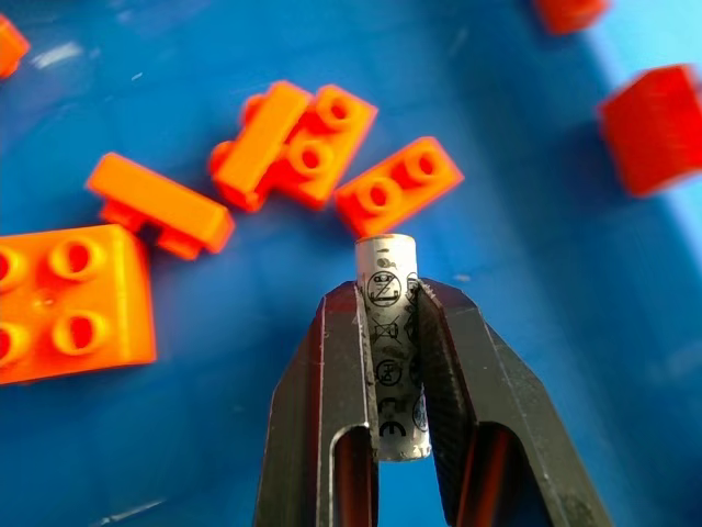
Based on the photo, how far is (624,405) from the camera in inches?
4.55

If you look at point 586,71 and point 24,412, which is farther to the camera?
point 586,71

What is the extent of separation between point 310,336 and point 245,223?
0.051 metres

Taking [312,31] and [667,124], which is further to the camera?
[312,31]

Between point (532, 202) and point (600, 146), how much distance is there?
30 mm

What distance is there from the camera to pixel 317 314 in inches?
3.30

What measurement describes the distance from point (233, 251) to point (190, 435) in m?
0.046

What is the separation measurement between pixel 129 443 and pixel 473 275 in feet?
0.314

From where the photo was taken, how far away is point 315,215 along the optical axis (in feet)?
0.387

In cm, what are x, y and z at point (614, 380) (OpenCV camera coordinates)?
(7.3, 3.2, 11.7)

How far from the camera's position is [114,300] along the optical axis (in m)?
0.092

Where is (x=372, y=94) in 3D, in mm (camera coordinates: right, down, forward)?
(8, -50, 128)

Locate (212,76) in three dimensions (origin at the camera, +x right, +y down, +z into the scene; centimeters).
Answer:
(-3.9, -5.4, 12.5)

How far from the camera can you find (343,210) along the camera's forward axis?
4.49 inches

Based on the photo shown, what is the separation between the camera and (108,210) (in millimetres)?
104

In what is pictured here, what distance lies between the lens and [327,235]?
117 mm

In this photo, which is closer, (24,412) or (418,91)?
(24,412)

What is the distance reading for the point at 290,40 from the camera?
131 millimetres

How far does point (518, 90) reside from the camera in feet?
0.439

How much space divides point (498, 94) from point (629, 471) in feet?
0.365

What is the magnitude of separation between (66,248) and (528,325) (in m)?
0.114
